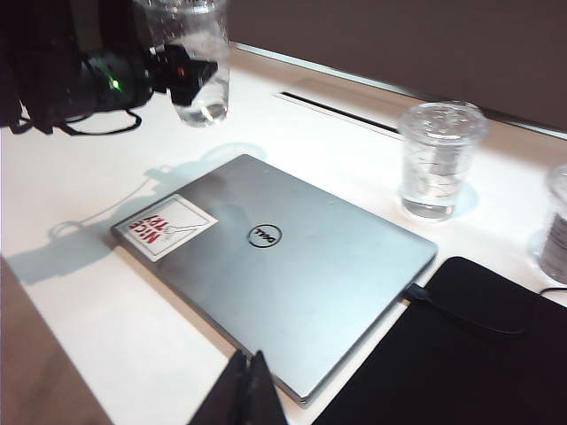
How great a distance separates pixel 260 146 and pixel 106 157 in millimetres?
257

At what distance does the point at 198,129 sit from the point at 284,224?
0.341 m

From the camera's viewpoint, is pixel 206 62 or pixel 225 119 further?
pixel 225 119

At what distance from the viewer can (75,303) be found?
432 millimetres

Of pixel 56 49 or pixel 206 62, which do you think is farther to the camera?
pixel 206 62

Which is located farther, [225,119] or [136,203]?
[225,119]

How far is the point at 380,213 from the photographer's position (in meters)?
0.524

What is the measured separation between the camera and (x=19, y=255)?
0.496 metres

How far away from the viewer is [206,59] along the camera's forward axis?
0.440 meters

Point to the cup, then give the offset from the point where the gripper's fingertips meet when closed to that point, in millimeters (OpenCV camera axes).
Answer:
[215, 91], offset (-78, -180, 385)

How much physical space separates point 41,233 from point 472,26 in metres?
0.704

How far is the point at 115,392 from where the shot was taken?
351 mm

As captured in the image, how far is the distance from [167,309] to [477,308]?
1.021 feet

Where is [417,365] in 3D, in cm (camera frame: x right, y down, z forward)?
(11.2, 13.4, 35.2)

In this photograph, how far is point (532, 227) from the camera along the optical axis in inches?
19.27

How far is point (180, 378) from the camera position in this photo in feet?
1.176

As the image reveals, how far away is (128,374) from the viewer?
36.4cm

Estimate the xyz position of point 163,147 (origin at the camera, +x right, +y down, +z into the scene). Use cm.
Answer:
(-21.5, -11.0, 69.3)
